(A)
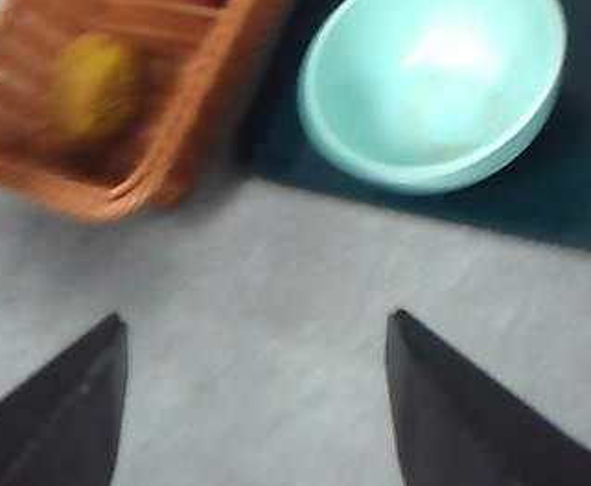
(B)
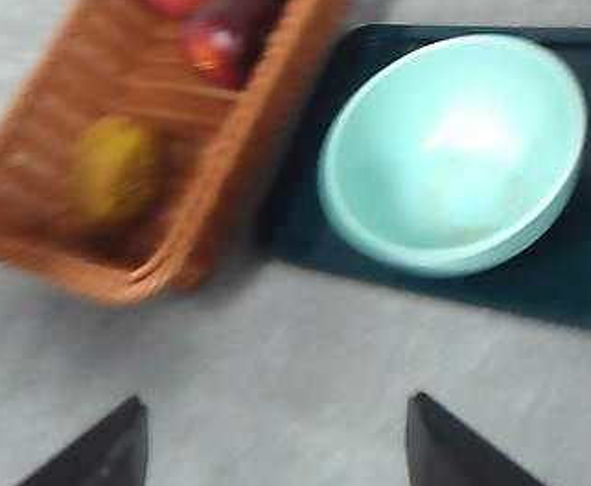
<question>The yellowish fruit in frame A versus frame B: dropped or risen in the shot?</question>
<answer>Risen.</answer>
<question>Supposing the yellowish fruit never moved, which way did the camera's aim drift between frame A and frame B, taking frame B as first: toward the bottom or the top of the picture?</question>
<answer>The bottom.</answer>
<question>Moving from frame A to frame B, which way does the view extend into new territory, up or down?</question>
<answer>Up.</answer>
